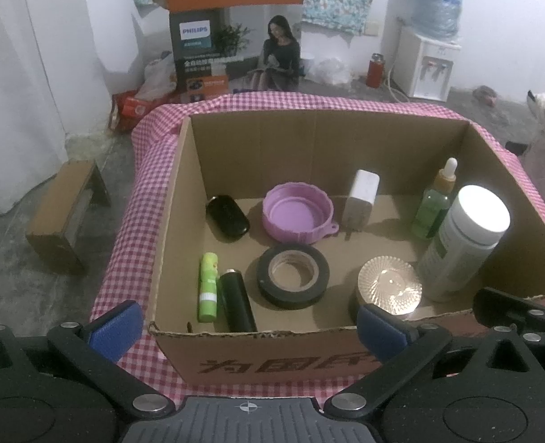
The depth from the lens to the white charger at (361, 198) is 31.2 centimetres.
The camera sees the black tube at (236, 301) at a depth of 26.1 centimetres.
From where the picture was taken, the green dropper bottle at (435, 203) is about 29.9 centimetres away.
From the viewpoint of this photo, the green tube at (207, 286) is 27.4 centimetres away.
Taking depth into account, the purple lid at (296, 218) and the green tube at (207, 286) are 11.4 centimetres apart.
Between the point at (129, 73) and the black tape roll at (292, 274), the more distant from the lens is the point at (129, 73).
